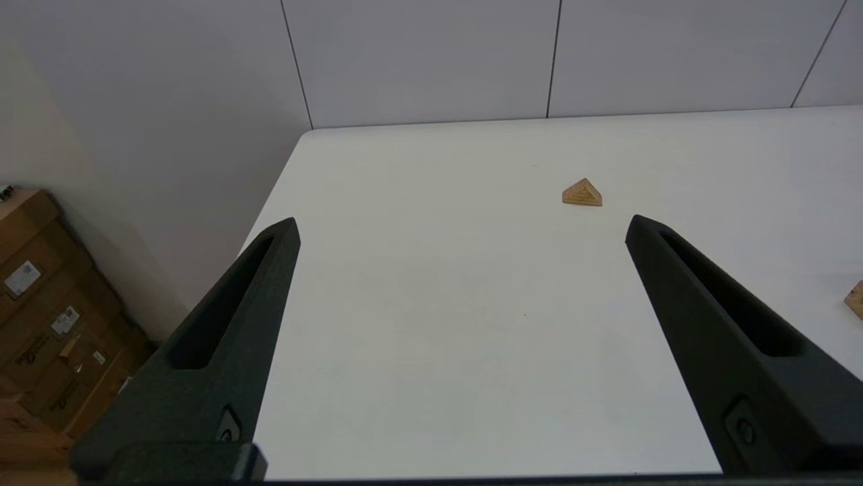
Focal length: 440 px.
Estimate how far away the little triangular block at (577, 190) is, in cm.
51.5
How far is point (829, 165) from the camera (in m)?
0.589
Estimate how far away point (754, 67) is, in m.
0.667
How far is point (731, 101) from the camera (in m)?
0.705
